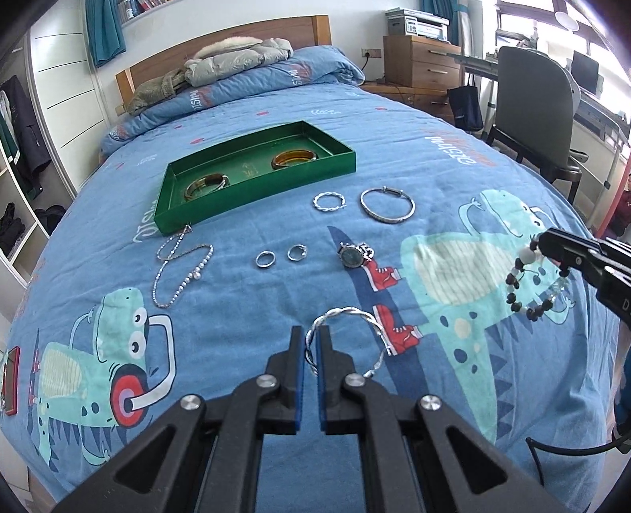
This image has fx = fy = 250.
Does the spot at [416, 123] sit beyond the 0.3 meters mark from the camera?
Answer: Yes.
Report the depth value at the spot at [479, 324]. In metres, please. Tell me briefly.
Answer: 0.18 meters, roughly.
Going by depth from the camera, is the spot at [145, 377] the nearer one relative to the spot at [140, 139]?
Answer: Yes.
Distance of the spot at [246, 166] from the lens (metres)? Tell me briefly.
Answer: Close to 0.41 meters.
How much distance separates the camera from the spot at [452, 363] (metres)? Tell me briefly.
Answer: About 0.17 meters from the camera.
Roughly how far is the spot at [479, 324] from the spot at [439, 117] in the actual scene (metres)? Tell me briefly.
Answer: My estimate is 1.98 meters.
